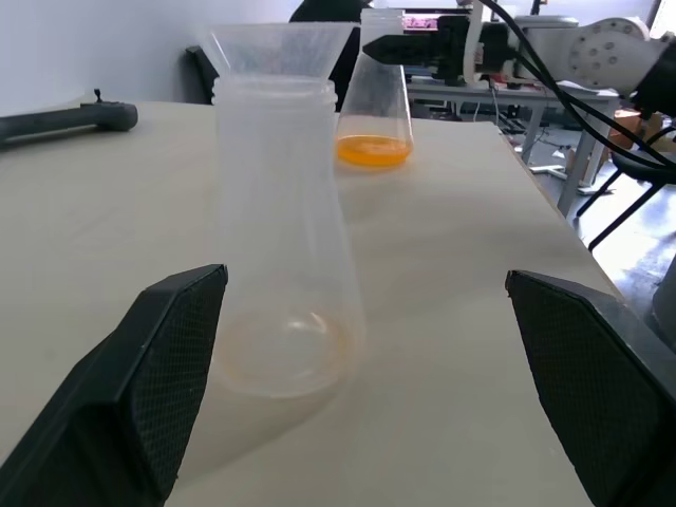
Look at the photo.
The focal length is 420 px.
Question: How far is the bottle at column 306, row 356 to the funnel at column 303, row 50 (cm)?
Answer: 14.6 cm

Question: Let me know the depth of the funnel at column 303, row 50. [cm]
Answer: 13.2 cm

Question: The funnel at column 303, row 50, length end to end (cm)?
Answer: 4.4 cm

